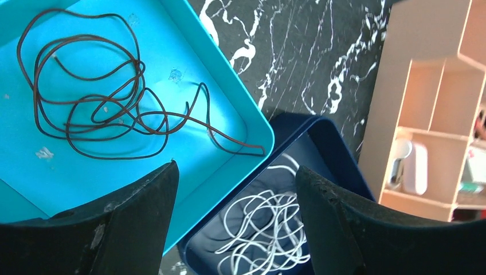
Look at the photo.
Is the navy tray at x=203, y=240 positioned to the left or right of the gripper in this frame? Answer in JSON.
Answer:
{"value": "left"}
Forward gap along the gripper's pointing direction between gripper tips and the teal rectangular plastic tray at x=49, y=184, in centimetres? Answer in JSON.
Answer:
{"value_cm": 1.7}
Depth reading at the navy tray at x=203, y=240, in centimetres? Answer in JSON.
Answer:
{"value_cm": 26.0}
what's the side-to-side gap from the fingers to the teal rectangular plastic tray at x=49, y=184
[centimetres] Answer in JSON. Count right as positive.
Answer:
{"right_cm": -15.1}
